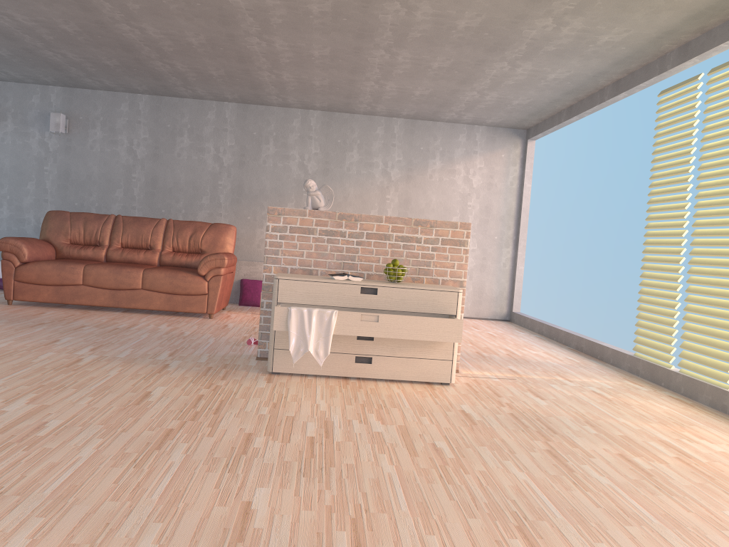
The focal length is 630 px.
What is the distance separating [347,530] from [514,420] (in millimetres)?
1625

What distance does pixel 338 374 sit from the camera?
3.93 metres

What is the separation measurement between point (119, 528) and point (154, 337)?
327 centimetres

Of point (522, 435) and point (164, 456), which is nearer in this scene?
point (164, 456)

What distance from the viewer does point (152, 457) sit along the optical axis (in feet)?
7.68

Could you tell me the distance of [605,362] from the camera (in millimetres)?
5402

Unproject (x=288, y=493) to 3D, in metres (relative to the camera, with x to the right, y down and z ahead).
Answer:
(-0.25, 0.73, 2.11)

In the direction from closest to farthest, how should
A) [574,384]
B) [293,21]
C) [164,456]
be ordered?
[164,456]
[574,384]
[293,21]

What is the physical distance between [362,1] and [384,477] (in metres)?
3.21

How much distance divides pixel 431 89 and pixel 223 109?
2805mm

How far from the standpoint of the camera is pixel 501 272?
8.15m

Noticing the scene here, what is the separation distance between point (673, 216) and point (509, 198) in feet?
11.8

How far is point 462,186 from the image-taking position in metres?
8.06

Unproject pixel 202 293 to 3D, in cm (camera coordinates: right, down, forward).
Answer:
(-159, 20, 618)

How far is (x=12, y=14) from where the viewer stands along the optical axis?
5.08 m

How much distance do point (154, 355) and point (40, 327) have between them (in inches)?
54.6

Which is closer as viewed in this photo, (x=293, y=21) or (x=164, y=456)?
(x=164, y=456)

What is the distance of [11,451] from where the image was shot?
2287 mm

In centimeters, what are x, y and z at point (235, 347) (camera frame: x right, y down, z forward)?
(-97, 56, 477)

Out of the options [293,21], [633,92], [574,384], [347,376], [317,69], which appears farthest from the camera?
[317,69]

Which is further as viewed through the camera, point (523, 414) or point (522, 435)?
point (523, 414)

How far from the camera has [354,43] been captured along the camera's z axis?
16.8ft

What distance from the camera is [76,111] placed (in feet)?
25.3
